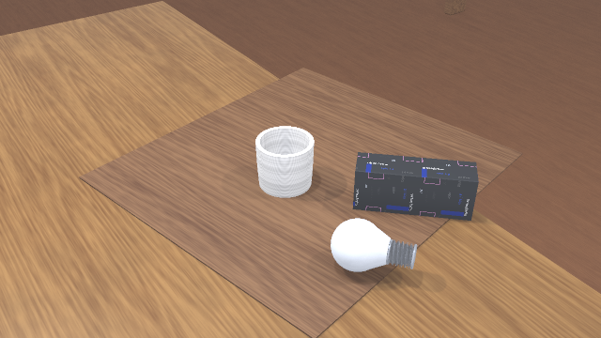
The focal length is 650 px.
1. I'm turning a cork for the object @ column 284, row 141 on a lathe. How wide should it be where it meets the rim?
5.8 cm
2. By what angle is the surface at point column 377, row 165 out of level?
0 degrees
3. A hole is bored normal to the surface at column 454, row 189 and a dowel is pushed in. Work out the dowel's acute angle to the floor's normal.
90 degrees
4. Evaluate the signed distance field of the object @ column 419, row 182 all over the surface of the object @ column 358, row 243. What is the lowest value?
6.4 cm
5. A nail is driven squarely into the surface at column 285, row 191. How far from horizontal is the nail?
3 degrees
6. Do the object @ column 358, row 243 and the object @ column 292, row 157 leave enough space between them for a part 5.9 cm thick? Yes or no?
yes
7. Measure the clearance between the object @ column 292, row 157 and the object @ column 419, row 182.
5.1 cm
